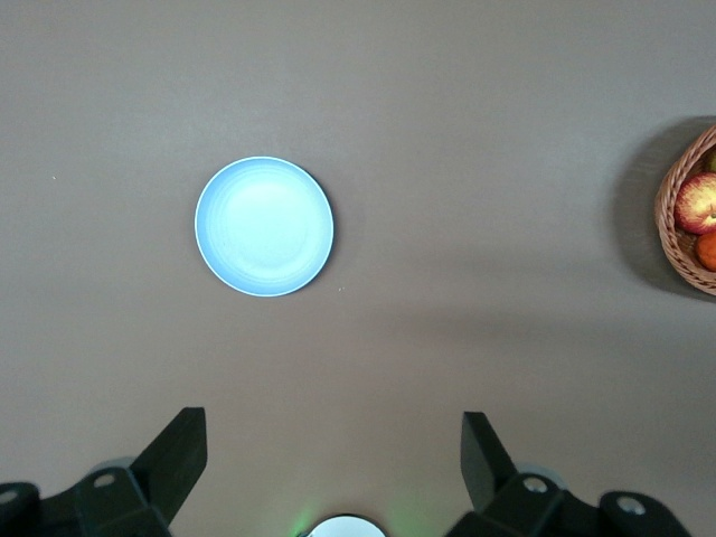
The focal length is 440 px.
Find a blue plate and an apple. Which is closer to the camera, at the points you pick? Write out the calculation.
Blue plate: at (264, 218), depth: about 63.0 cm
Apple: at (695, 209), depth: about 53.9 cm
Compare the depths: 53.9 < 63.0
Closer: apple
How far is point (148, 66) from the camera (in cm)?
60.2
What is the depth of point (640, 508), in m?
0.094
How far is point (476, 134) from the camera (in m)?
0.605
